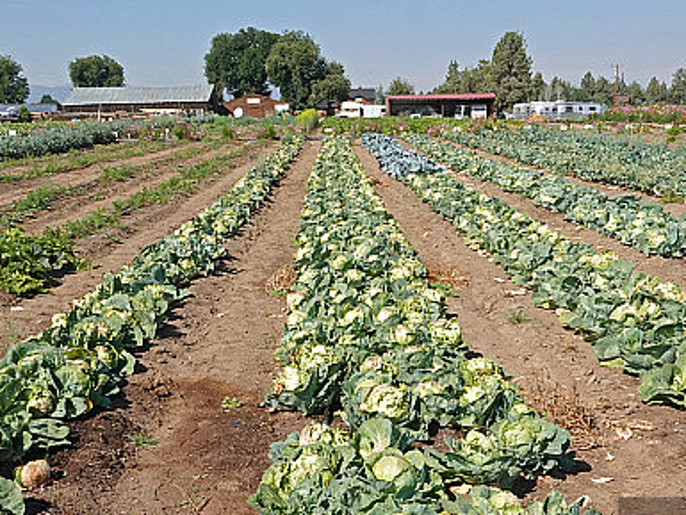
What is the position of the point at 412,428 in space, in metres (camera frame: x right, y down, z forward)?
(0.55, 1.36, 6.36)

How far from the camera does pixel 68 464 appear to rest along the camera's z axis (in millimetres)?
6045

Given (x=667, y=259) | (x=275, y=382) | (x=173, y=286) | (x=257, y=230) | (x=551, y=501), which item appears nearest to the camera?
(x=551, y=501)

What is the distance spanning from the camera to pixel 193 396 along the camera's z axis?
25.1 feet

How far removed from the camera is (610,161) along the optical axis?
28784 millimetres

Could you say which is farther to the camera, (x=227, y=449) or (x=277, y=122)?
(x=277, y=122)

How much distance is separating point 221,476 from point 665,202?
61.0ft

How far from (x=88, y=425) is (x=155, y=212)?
48.1 feet

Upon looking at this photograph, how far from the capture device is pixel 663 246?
14.3 meters

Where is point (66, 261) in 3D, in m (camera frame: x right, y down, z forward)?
(-4.68, 0.07, 13.49)

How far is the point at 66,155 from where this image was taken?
135 feet

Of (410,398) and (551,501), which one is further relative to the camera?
(410,398)

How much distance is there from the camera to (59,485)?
5732 mm

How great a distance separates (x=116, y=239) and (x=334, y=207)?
4.64 m

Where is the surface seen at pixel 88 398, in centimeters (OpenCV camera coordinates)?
(-224, 123, 689)

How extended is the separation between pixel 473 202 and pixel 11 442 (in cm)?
1518

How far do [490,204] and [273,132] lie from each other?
42.1 m

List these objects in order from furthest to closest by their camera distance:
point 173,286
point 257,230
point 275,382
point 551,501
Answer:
1. point 257,230
2. point 173,286
3. point 275,382
4. point 551,501

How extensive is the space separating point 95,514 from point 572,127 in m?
59.5

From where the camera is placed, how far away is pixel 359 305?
903 cm

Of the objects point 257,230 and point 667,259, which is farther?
point 257,230

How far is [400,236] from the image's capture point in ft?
46.3

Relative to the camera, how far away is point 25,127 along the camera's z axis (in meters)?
62.2
